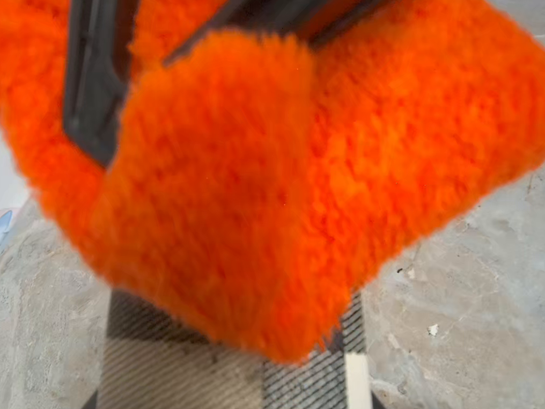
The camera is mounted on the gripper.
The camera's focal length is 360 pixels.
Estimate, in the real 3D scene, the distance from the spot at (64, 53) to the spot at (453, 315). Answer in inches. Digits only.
12.1
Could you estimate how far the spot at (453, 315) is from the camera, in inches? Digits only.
11.5
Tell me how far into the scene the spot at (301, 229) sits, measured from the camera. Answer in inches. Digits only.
2.4
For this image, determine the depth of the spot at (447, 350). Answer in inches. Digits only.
11.1
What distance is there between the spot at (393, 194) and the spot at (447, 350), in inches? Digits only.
10.4
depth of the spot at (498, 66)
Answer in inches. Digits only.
2.5
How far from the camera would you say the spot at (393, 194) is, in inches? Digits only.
2.5
